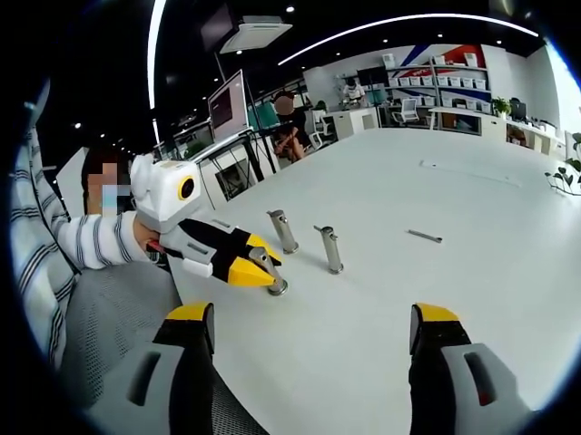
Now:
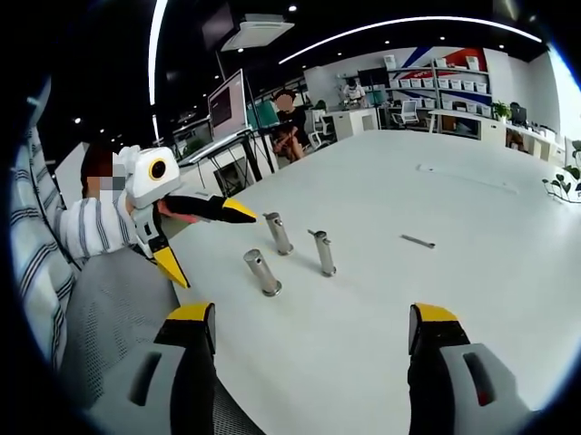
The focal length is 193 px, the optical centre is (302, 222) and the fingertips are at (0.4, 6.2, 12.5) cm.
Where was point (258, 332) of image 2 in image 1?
[264, 331]
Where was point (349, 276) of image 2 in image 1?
[356, 273]
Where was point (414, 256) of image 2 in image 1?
[420, 251]
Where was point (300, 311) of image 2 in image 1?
[307, 309]
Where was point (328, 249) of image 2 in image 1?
[335, 245]
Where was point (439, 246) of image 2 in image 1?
[446, 241]
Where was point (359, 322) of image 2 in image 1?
[367, 319]
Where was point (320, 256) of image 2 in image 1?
[326, 252]
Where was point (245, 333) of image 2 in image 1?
[251, 332]
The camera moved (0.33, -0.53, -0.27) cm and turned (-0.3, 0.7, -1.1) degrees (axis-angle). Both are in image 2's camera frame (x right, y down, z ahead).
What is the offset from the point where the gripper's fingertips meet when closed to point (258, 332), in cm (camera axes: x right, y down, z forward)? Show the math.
Same point in image 1: (264, 331)
Lens distortion: too large to triangulate
Depth by eye: about 18.7 cm
Right of the camera: about -5.0 cm
Down from the camera: about 12.4 cm
Offset = (right, down, depth) - fingertips = (-5.0, 12.4, 18.7) - (0.4, 6.2, 12.5) = (-5.4, 6.2, 6.2) cm
Would the fingertips close on that exact spot? no
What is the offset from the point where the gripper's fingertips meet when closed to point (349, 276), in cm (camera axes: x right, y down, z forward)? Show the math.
Same point in image 1: (356, 273)
Lens distortion: small
Corrected for the turn = (356, 273) rotated by (0.3, -0.7, 1.1) degrees = (352, 273)
Parallax in x = 352 - 349 = 3 px, too small to triangulate
Depth by eye: about 22.5 cm
Right of the camera: about 5.8 cm
Down from the camera: about 6.7 cm
Offset = (right, down, depth) - fingertips = (5.8, 6.7, 22.5) - (0.4, 6.2, 12.5) = (5.4, 0.5, 10.0) cm
Would the fingertips close on that exact spot? no
